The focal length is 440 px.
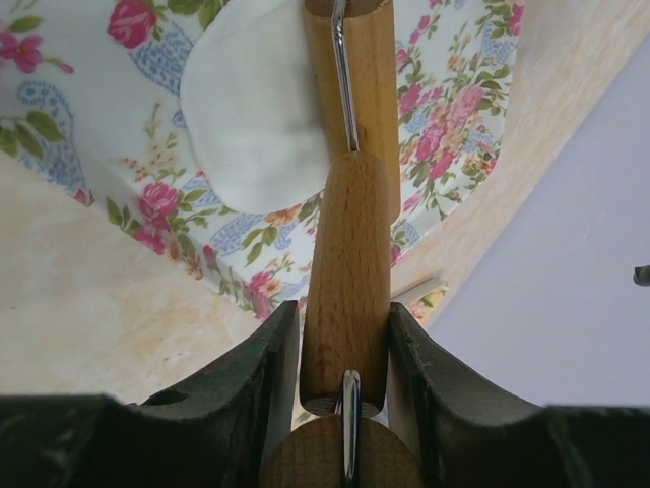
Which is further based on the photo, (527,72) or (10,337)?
(527,72)

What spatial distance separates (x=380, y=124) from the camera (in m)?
0.18

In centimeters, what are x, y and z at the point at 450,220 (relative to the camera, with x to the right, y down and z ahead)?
(12.2, -2.3, 41.8)

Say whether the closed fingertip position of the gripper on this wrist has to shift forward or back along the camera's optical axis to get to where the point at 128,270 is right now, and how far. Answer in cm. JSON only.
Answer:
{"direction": "forward", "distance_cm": 4.3}

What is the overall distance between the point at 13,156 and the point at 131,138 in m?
0.04

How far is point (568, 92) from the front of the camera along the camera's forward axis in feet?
1.31

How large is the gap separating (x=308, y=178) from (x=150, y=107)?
93mm

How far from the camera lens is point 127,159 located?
15.5 centimetres

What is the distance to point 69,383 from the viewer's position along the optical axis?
0.21 meters

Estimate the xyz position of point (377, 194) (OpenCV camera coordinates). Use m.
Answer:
(0.019, -0.018, 0.159)

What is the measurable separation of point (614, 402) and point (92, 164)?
2.036 feet

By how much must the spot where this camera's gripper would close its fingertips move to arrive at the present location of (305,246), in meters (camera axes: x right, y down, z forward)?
(-0.017, -0.020, 0.123)

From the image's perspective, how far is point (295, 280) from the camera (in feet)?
0.97

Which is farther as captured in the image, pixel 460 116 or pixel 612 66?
pixel 612 66

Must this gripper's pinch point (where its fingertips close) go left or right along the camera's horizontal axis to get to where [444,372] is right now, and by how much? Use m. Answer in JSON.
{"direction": "right", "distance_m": 0.018}

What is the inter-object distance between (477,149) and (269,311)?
0.671ft

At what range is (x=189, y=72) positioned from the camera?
14.8cm

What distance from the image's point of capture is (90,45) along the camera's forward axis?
4.88 inches

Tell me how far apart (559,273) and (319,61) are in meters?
0.50

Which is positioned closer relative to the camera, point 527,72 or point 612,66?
point 527,72

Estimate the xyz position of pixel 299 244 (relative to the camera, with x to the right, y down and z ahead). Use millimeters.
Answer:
(-15, 0, 266)

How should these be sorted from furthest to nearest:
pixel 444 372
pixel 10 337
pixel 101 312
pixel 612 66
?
pixel 612 66 → pixel 101 312 → pixel 10 337 → pixel 444 372

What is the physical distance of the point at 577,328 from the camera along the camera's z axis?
0.54 meters

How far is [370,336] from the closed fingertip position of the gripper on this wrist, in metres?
0.03

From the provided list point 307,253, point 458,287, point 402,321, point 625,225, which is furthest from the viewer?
point 458,287

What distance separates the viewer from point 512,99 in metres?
0.33

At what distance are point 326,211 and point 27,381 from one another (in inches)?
6.00
